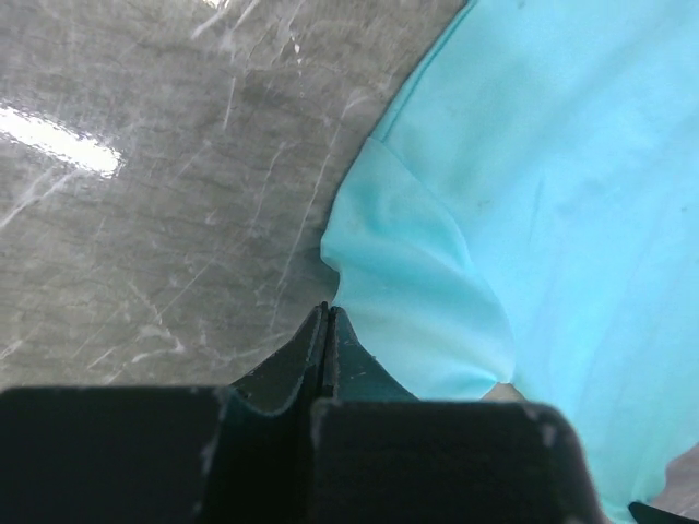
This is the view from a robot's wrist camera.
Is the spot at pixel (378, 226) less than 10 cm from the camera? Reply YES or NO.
NO
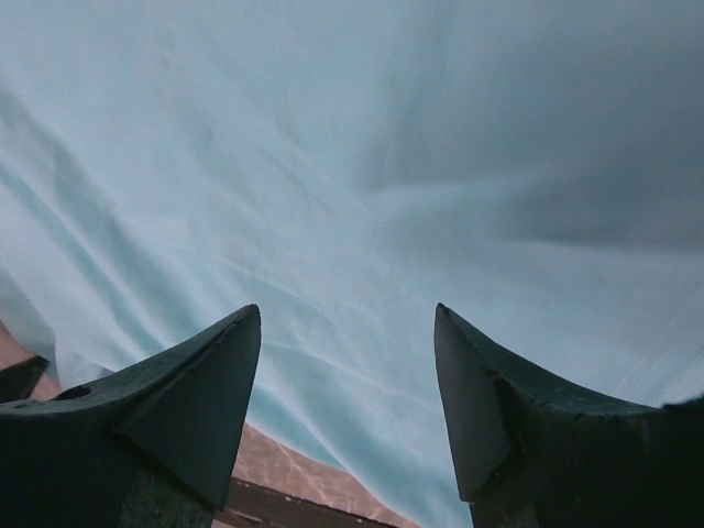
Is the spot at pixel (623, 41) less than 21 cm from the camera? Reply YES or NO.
YES
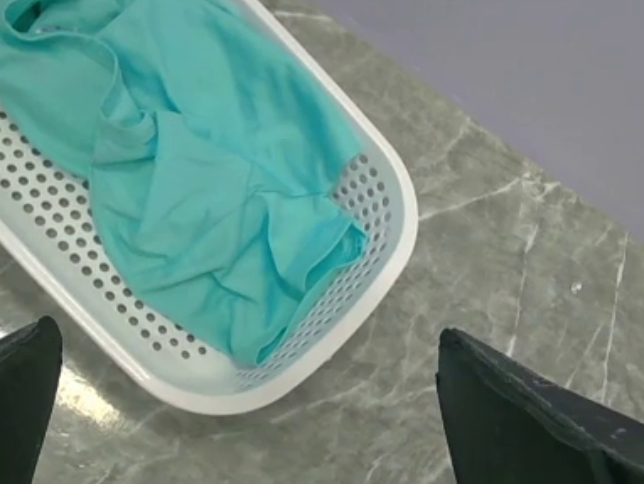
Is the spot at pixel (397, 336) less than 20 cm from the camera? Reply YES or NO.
NO
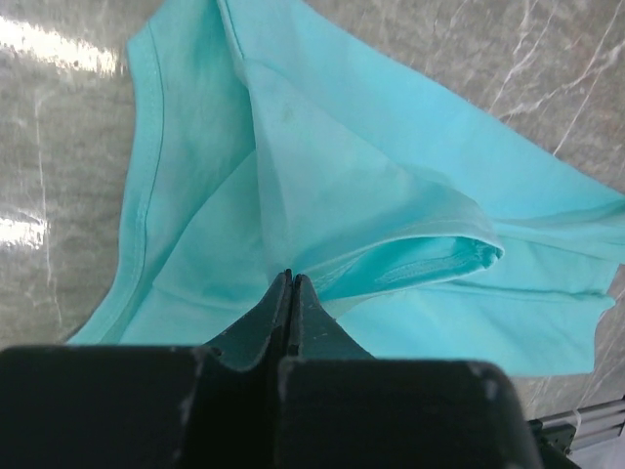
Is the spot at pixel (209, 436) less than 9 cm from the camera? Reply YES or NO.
YES
